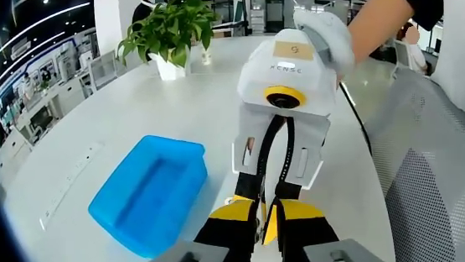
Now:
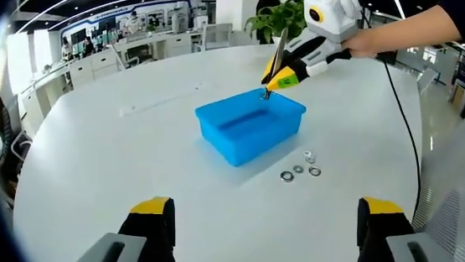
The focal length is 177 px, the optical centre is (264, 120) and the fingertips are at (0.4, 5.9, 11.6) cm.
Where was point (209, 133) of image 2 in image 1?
[113, 232]
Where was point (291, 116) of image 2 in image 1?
[192, 162]
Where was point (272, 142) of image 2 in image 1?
[185, 209]
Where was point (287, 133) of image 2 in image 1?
[197, 187]
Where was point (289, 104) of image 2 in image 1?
[185, 147]
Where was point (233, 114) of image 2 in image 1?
[130, 187]
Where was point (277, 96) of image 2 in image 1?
[169, 142]
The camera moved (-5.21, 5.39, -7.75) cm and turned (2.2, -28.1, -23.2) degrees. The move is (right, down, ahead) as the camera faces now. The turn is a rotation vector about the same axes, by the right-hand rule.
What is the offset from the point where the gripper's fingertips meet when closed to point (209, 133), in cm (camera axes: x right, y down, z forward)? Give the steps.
Match in image 1: (113, 232)
Lens distortion: too large to triangulate
Depth by eye: about 27.0 cm
Right of the camera: about -8.7 cm
Down from the camera: about 2.1 cm
Offset = (right, down, depth) - fingertips = (-8.7, 2.1, 27.0) - (0.4, 5.9, 11.6) = (-9.1, -3.8, 15.4) cm
Between the fingers? no
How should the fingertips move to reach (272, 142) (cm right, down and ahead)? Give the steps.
Match in image 1: (185, 209)
Lens distortion: too large to triangulate
Depth by eye: about 29.2 cm
Right of the camera = (x - centre x) * depth / focal length = (272 - 264) * 29.2 / 177 = 1.3 cm
Down from the camera = (y - centre y) * depth / focal length = (142 - 120) * 29.2 / 177 = 3.6 cm
Offset = (right, down, depth) - fingertips = (1.3, 3.6, 29.2) - (0.4, 5.9, 11.6) = (0.9, -2.3, 17.6) cm
Between the fingers? no
